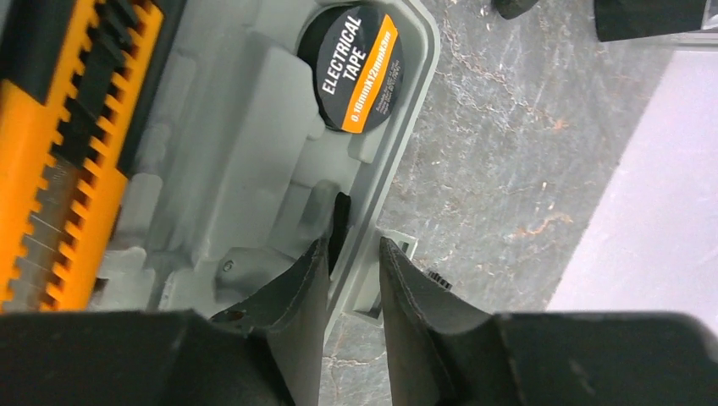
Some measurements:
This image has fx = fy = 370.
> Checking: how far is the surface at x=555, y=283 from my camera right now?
I'd say 0.498 m.
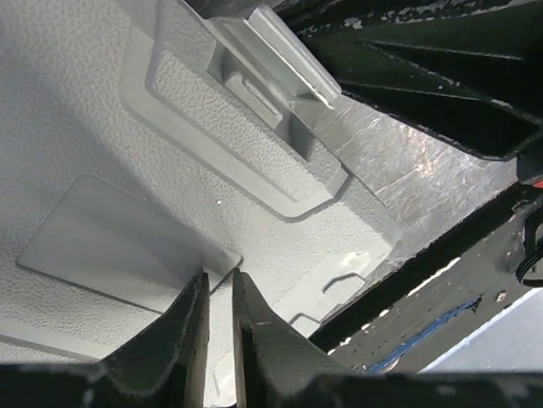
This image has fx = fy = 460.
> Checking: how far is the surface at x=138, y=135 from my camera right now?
I'd say 0.105 m.
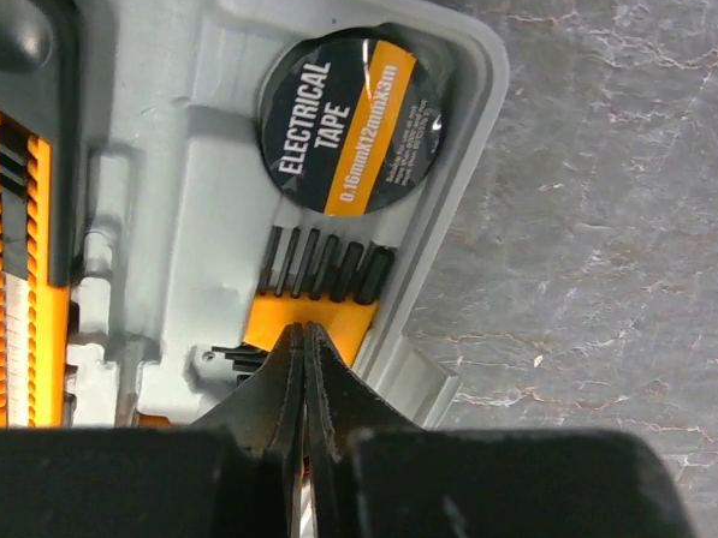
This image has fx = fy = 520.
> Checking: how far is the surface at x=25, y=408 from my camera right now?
I'd say 0.136 m.
